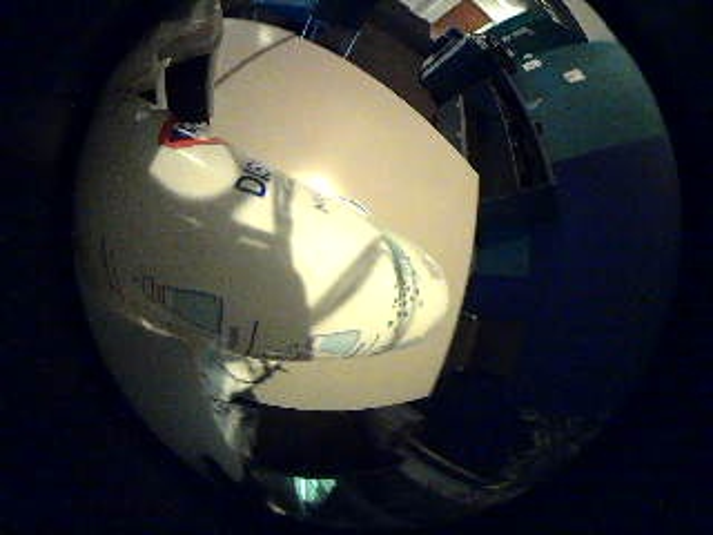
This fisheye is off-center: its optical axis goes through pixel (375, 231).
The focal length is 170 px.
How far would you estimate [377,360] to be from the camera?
29.7 centimetres

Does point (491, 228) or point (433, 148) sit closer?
point (433, 148)

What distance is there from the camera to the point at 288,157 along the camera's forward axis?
269 millimetres

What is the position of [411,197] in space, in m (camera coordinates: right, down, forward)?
(0.080, -0.070, 0.406)

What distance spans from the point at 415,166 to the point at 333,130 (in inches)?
8.99

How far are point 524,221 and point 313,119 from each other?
1363 mm

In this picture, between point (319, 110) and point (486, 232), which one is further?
point (486, 232)

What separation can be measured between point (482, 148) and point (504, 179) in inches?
17.86

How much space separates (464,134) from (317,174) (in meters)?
1.569

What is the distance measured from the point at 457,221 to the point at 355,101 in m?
0.450

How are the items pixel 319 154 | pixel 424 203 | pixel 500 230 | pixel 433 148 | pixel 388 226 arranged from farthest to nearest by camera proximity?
1. pixel 500 230
2. pixel 433 148
3. pixel 424 203
4. pixel 388 226
5. pixel 319 154

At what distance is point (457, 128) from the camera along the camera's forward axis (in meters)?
1.415

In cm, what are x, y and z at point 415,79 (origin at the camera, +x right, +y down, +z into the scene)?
(51.5, -205.0, 183.6)

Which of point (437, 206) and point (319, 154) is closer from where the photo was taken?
point (319, 154)

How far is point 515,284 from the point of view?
2.709 ft

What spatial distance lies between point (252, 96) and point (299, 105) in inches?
4.21

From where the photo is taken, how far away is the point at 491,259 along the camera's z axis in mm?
1256

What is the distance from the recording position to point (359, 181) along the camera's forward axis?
0.339 metres

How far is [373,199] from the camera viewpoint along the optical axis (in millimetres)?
349

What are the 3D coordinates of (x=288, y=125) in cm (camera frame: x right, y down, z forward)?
(-17.6, -19.5, 27.3)

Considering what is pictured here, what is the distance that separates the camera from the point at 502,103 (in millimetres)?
1063

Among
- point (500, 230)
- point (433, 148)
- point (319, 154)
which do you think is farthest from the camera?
point (500, 230)

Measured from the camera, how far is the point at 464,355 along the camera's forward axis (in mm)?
988
